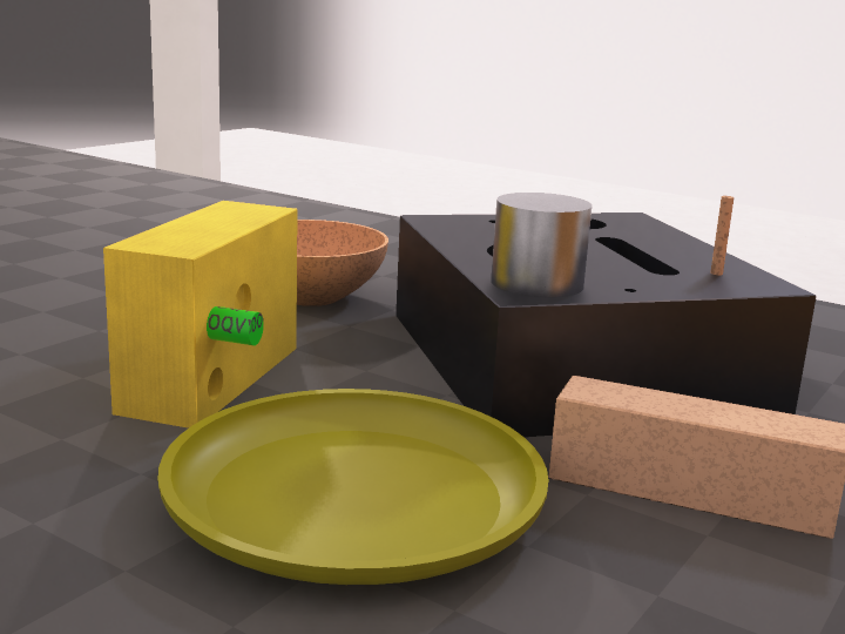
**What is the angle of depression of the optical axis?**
18°

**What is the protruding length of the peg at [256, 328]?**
20 mm

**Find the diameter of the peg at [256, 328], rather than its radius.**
15 mm

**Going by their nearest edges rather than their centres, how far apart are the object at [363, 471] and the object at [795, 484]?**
9 mm

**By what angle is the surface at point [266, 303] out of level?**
90°

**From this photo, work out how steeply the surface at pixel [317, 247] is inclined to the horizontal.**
58°

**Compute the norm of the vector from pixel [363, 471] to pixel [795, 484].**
165 mm

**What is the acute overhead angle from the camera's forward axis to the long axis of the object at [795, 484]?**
70°

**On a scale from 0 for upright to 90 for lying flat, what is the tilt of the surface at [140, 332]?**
0°

